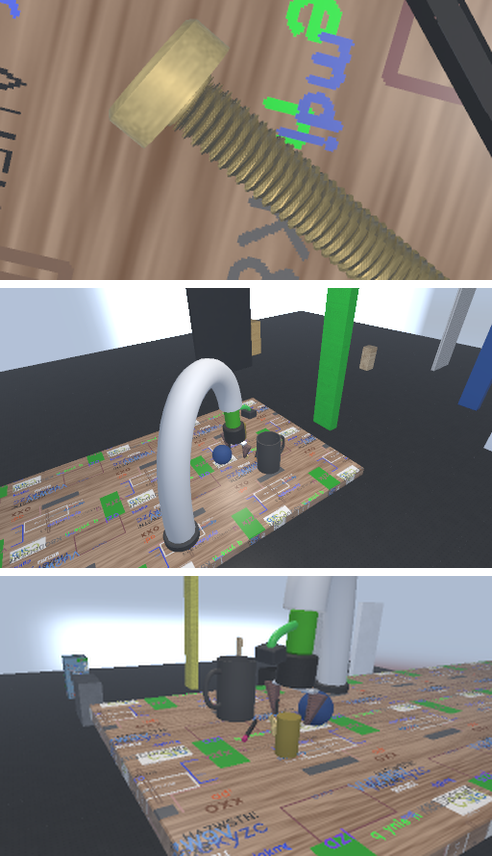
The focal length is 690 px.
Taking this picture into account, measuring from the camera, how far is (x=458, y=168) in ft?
0.440

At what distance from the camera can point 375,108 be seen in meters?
0.131

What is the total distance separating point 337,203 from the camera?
0.120m

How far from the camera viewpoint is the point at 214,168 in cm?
13.3

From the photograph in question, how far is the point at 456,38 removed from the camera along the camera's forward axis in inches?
4.72

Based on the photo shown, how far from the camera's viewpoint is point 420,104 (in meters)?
0.131

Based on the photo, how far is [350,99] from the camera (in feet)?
0.429

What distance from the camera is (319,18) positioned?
5.01 inches

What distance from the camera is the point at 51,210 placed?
13.5 centimetres
